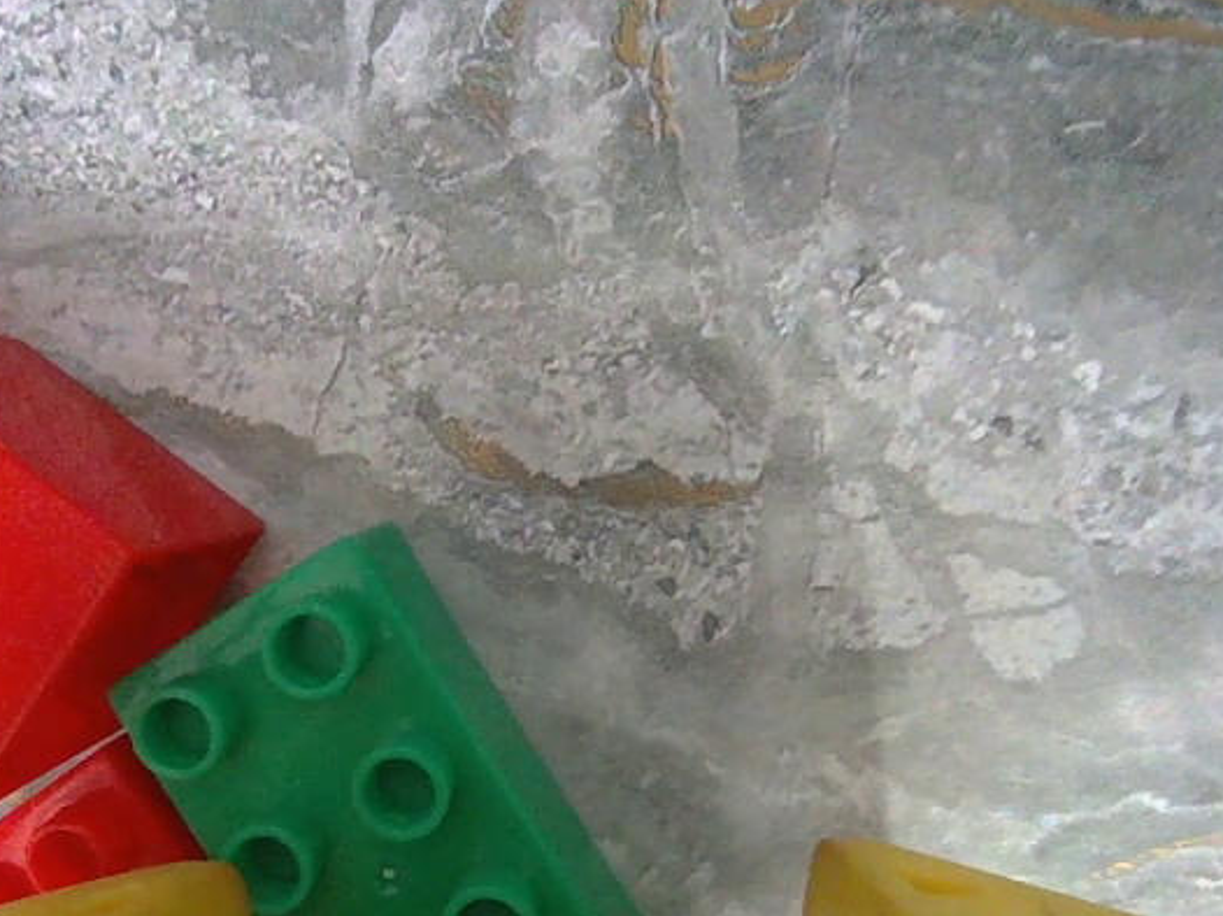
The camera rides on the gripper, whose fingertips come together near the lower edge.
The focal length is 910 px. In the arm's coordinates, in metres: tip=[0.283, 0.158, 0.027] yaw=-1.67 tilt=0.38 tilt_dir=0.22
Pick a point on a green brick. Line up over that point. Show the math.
Green brick: at (389, 800)
Where the gripper would land: (517, 891)
Offset right in the image ~ -0.012 m
Offset up in the image ~ 0.012 m
Image right, in the arm's axes = (cos(yaw), sin(yaw)) = (cos(-1.67), sin(-1.67)) = (-0.099, -0.995)
Image up, in the arm's axes = (-sin(yaw), cos(yaw)) = (0.995, -0.099)
Move = offset right * image right + offset up * image up = -0.012 * (-0.099, -0.995) + 0.012 * (0.995, -0.099) = (0.013, 0.011) m
Goal = tip + move = (0.283, 0.158) + (0.013, 0.011) = (0.296, 0.169) m
Distance to move = sqrt(0.013**2 + 0.011**2) = 0.017 m
Lined up already (within 0.02 m)? 0.017 < 0.02, so yes
